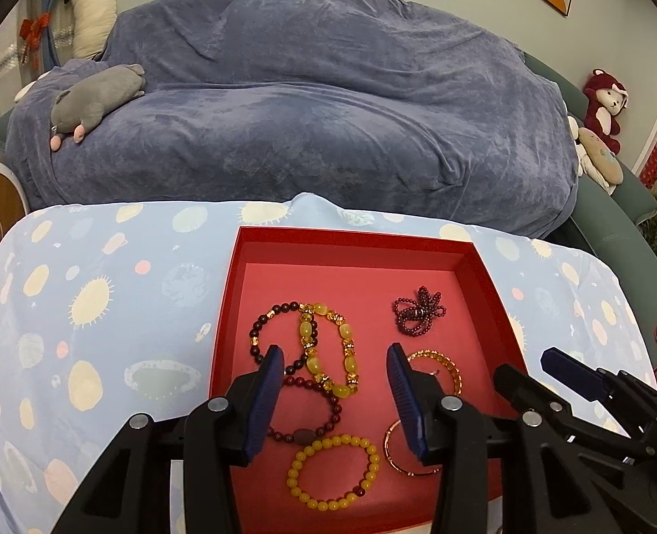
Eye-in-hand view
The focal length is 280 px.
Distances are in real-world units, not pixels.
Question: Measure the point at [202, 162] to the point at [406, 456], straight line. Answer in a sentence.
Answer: The point at [406, 456] lies at a distance from the point at [202, 162] of about 74.6cm.

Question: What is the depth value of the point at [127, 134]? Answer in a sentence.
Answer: The range from the camera to the point at [127, 134] is 58.7cm.

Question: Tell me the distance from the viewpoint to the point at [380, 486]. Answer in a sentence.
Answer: Relative to the camera, the point at [380, 486] sits at a depth of 15.5cm.

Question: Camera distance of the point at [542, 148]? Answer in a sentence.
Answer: The camera is separated from the point at [542, 148] by 79.7cm.

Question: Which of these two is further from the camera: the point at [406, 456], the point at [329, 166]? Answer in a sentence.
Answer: Measured from the camera, the farther of the point at [406, 456] and the point at [329, 166] is the point at [329, 166].

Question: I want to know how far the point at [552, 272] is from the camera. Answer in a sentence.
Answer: The point at [552, 272] appears at a camera distance of 34.0cm.

